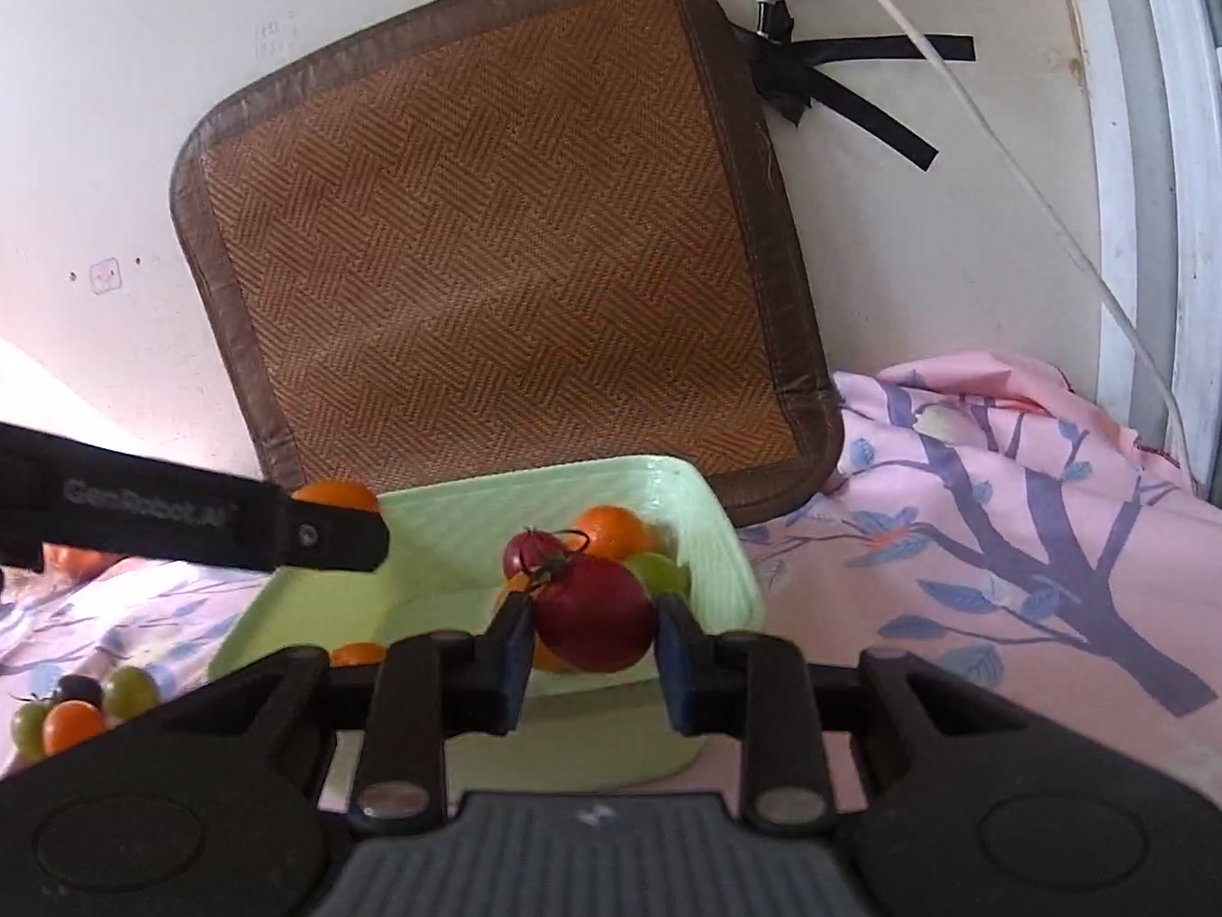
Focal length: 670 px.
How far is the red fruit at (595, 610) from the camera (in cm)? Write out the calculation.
Actual size ~ 2.3 cm
Opposite edges: (595, 557), (595, 672)
Apparent size = 672 - 557 = 115 px
Depth = focal length * actual size / apparent size = 670 * 2.3 / 115 = 13.4 cm
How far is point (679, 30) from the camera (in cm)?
33.6
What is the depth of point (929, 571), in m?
0.261
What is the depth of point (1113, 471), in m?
0.291
